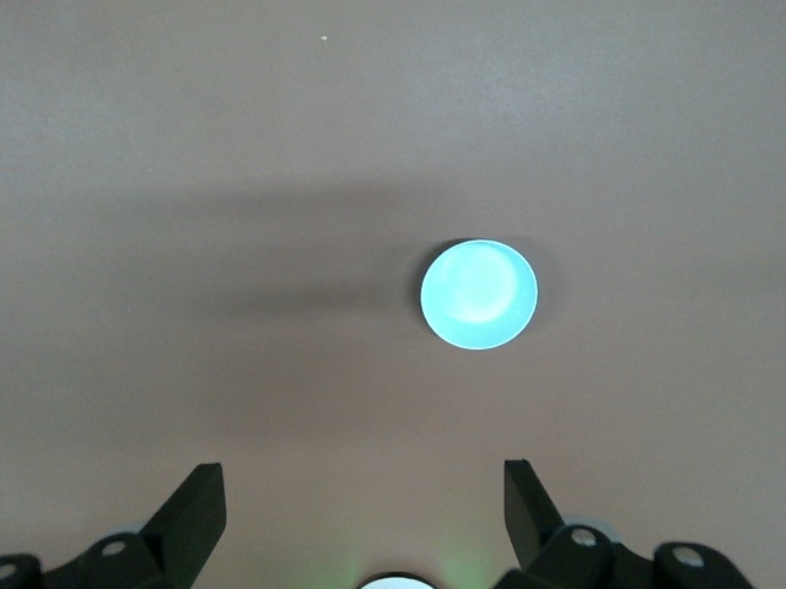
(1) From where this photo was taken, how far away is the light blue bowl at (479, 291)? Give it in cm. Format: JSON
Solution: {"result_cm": 53.6}
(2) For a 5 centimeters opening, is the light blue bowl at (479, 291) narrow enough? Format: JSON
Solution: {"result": false}
